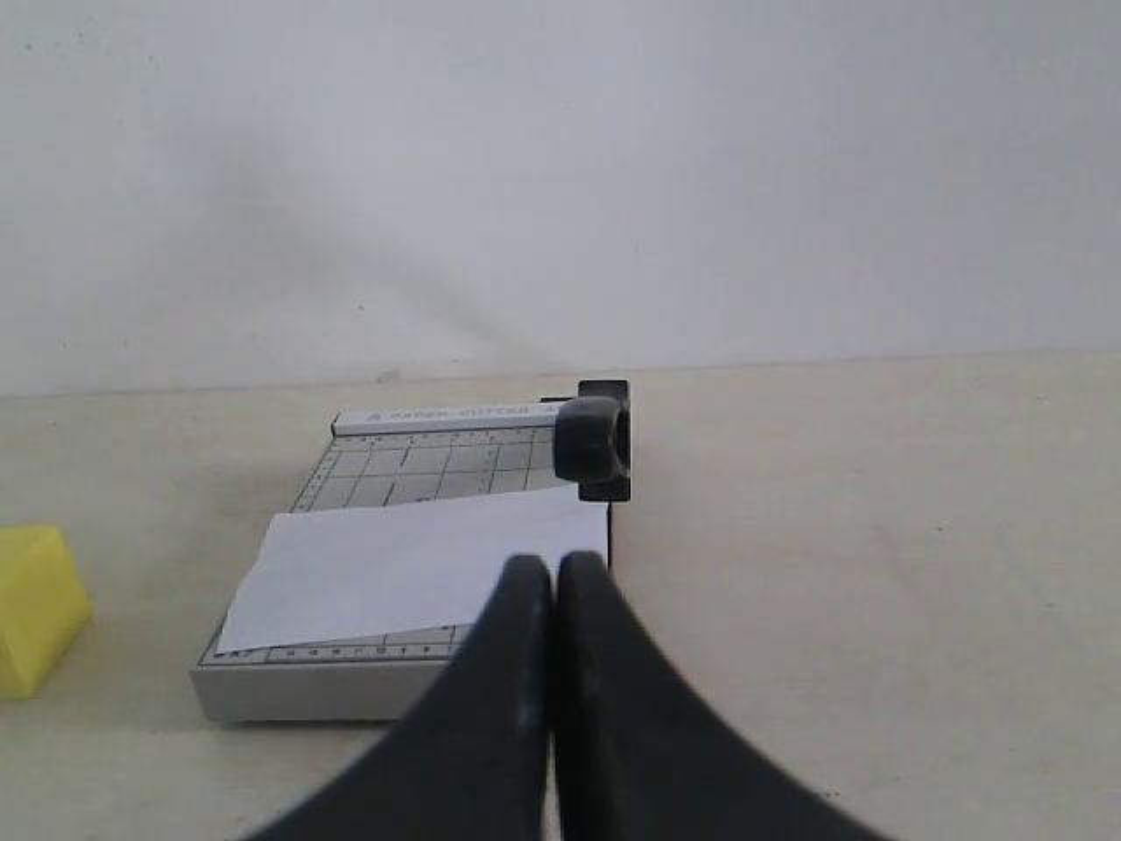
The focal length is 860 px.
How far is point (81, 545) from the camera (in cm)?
54.5
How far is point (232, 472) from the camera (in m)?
0.610
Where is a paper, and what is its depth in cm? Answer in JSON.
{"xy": [344, 573], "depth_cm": 42.7}
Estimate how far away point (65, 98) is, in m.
0.634
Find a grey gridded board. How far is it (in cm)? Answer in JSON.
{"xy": [423, 454], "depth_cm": 53.0}
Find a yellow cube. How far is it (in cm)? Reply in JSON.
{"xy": [44, 600], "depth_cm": 44.1}
